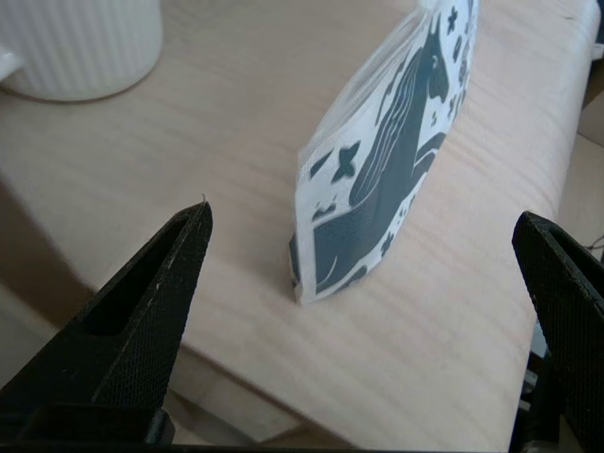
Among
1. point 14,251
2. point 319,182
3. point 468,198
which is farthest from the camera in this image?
point 468,198

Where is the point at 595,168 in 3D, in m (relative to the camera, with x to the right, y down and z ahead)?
(1.030, -0.203, 1.363)

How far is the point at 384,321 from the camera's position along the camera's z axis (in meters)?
0.183

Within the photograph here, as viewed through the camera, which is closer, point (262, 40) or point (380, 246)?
point (380, 246)

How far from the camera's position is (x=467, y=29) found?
0.686 ft

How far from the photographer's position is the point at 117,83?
0.214m

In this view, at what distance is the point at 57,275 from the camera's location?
0.572 ft

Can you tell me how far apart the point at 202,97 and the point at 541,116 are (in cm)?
22.6

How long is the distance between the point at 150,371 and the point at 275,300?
0.324 ft

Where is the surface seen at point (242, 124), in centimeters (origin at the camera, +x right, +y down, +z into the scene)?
(-3.2, -5.5, 22.3)

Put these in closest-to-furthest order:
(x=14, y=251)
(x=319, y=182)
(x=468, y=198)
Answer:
(x=319, y=182)
(x=14, y=251)
(x=468, y=198)

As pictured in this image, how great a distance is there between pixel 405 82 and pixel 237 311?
0.376ft

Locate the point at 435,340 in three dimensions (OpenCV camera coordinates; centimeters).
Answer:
(6.1, 5.2, 18.3)

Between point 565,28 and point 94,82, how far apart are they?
1.219 feet

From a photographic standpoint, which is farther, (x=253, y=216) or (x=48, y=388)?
(x=253, y=216)

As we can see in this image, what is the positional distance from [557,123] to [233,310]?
0.837 feet

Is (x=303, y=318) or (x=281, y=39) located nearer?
(x=303, y=318)

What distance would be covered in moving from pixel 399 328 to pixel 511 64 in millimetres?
235

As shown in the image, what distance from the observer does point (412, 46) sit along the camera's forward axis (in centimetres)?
14.0

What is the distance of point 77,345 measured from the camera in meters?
0.074

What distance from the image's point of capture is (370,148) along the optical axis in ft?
0.435

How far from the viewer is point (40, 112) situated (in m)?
0.208

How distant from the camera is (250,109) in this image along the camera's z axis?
0.751 ft
